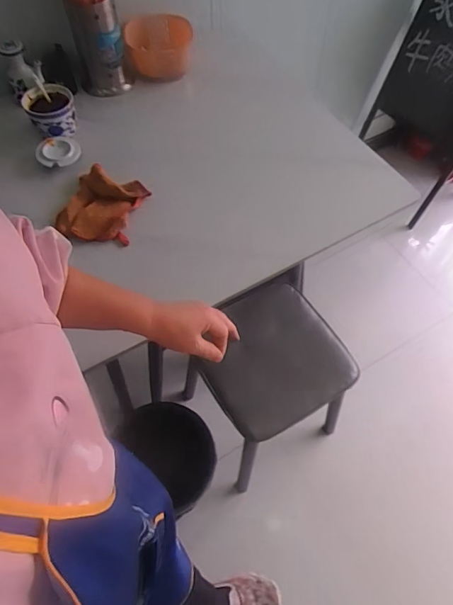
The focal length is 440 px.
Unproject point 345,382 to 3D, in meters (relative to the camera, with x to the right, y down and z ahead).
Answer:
(0.261, 0.175, 0.968)

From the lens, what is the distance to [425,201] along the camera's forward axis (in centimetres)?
170.0

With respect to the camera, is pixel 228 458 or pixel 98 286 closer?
pixel 98 286

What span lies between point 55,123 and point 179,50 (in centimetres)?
31.2

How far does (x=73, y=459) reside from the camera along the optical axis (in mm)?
299

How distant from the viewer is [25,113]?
88.8 centimetres

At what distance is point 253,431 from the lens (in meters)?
0.947

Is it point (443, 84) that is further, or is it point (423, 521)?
point (423, 521)

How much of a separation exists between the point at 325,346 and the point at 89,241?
563mm

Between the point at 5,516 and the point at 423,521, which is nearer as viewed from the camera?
the point at 5,516

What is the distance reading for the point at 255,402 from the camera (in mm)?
970

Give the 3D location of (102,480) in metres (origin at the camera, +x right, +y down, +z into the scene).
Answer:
(-0.092, 0.132, 0.327)

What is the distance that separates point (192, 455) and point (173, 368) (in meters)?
0.375

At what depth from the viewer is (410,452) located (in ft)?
5.282

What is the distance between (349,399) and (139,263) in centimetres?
118.9

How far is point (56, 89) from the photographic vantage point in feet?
2.884

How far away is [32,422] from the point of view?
0.246 meters

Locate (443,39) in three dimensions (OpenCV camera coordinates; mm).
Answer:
(642, -778, 1301)

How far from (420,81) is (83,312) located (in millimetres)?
1418

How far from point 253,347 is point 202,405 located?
407mm

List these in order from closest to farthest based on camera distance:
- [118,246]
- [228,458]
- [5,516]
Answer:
[5,516] → [118,246] → [228,458]

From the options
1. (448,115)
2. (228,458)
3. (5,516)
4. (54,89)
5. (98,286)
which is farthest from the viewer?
(448,115)

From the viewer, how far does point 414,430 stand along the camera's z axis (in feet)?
5.304
